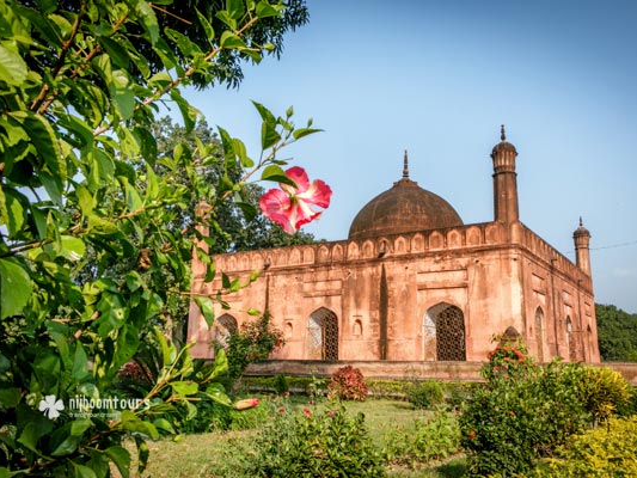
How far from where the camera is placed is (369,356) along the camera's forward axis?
560 inches

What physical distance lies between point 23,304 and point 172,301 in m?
0.89

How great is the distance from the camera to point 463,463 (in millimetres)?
5600

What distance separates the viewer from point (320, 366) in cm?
1292

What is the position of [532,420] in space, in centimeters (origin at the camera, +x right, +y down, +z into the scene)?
(186, 157, 459)

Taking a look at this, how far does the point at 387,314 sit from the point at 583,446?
11001 mm

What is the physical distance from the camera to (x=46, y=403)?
108cm

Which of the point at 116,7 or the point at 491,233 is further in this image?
the point at 491,233

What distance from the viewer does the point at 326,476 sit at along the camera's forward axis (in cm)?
334

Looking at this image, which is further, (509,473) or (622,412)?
(622,412)

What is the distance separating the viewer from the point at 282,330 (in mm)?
15774

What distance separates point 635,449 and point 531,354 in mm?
10263

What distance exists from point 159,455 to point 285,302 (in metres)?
10.4

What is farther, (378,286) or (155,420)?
(378,286)

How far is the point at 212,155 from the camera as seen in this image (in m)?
1.51

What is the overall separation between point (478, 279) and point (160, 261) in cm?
1290

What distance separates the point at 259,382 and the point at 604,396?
25.8ft

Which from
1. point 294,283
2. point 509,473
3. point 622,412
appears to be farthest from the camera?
point 294,283

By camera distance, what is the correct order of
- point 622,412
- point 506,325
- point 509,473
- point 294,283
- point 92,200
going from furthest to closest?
point 294,283 > point 506,325 > point 622,412 > point 509,473 > point 92,200

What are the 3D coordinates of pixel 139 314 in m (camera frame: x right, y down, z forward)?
(-0.35, 0.15, 1.05)

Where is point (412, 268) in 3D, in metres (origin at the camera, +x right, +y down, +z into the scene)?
(2.53, 0.78, 14.23)

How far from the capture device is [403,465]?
557 centimetres

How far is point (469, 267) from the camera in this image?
44.2 feet
